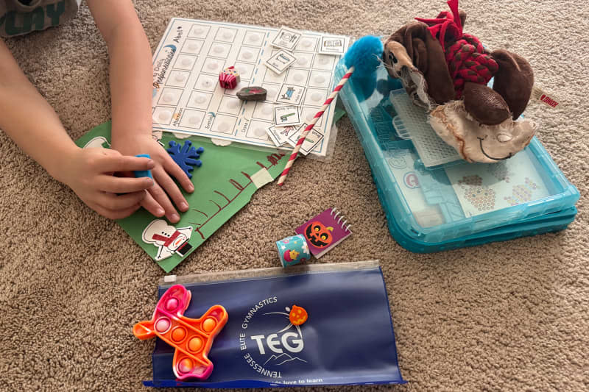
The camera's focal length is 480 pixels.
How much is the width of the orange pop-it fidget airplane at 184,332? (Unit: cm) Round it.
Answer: Approximately 11 cm.
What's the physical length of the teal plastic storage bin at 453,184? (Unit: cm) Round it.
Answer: Approximately 34 cm.
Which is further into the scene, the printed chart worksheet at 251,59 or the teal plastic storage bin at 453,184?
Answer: The printed chart worksheet.
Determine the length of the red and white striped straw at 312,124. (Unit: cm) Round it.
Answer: Approximately 20 cm.
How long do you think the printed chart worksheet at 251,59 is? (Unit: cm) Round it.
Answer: Approximately 29 cm.
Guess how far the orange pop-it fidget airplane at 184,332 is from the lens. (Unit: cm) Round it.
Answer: Approximately 56 cm.
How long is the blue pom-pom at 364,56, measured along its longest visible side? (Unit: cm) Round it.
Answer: Approximately 7 cm.
